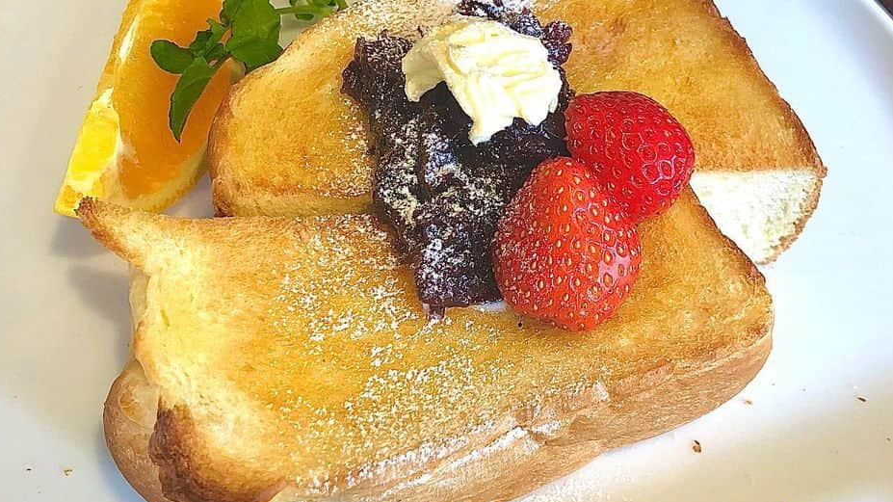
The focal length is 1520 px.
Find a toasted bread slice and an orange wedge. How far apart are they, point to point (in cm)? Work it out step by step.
Toasted bread slice: pixel (386, 383), depth ~ 30.1 cm
Orange wedge: pixel (134, 77), depth ~ 32.9 cm
Difference in the image plane ~ 8.3 cm
Depth difference = 32.9 - 30.1 = 2.8 cm
Distance = sqrt(difference in the image plane**2 + depth difference**2) = sqrt(8.3**2 + 2.8**2) = 8.8 cm
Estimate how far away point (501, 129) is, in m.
0.30
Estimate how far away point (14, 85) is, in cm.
34.1
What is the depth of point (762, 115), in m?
0.34
